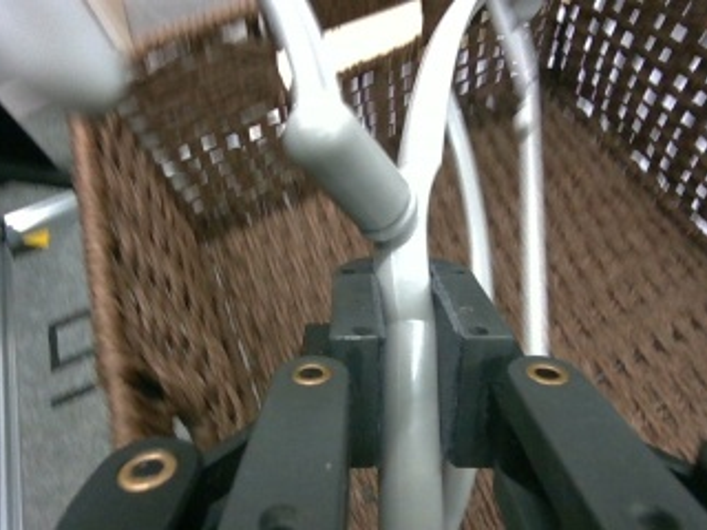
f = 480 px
Question: What's the spatial distance between the spot at (496, 34) and the spot at (228, 195), in centimeters? Leave out the unit.
Answer: 18.1

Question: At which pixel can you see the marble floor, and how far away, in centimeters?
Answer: Not in the image

Question: Where in the image do you see the basket floor, and how far from the camera (in centimeters)?
Answer: (166, 274), 20.1 centimeters

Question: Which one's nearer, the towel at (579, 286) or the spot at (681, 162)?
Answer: No towel visible

